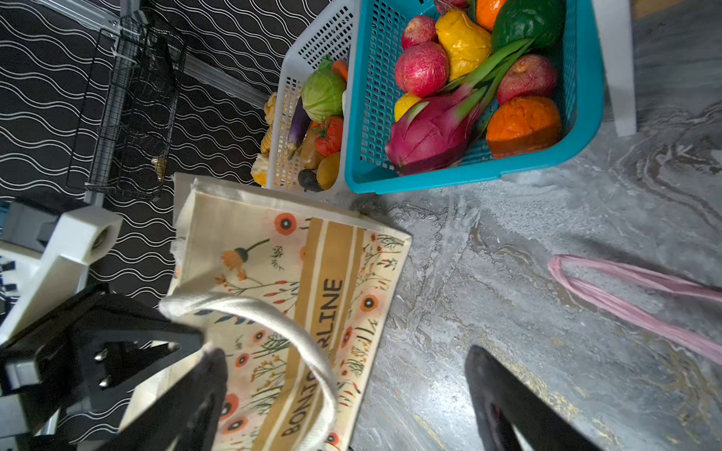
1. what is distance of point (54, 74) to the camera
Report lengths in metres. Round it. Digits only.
0.53
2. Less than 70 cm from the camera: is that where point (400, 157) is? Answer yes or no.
Yes.
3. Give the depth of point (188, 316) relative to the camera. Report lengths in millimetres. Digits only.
209
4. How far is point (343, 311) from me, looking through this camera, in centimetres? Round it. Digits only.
34
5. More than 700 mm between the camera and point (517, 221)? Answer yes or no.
No.
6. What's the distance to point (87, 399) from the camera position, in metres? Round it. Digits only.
0.18
